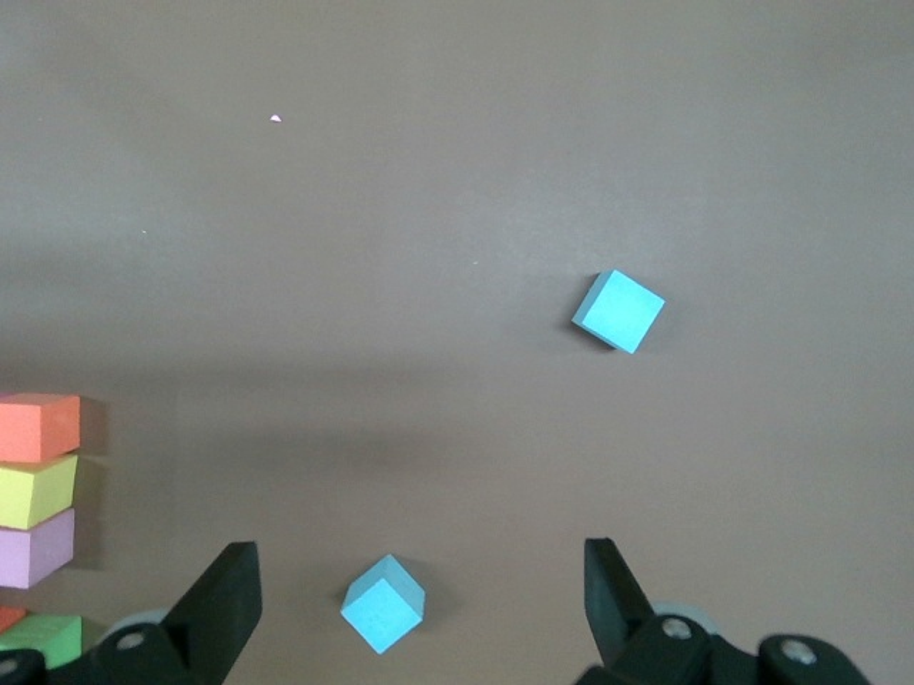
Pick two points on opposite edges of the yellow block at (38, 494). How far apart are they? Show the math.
Real size ≈ 6.2 cm
Edges: (38, 464), (38, 523)
Size in the image = 523 - 464 = 59 px
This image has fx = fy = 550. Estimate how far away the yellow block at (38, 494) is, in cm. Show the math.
Depth = focal length · real size / size in the image = 550 · 6.2 / 59 = 57.8 cm
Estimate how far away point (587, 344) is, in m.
0.59
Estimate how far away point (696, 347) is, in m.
0.59
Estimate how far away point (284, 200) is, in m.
0.58
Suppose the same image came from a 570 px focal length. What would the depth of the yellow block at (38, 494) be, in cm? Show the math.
Depth = focal length · real size / size in the image = 570 · 6.2 / 59 = 59.9 cm
